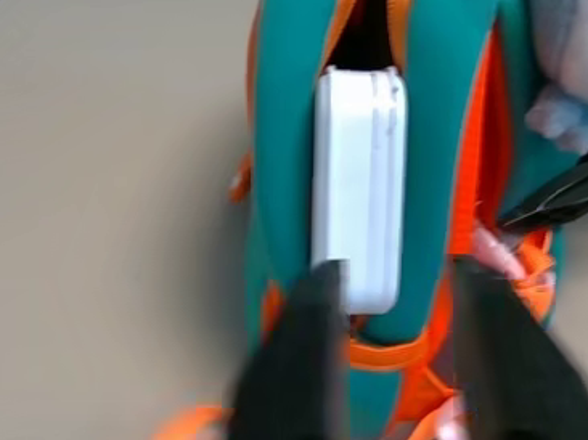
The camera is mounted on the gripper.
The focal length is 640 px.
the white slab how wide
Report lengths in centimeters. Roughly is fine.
3cm.
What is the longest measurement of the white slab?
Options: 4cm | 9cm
9cm
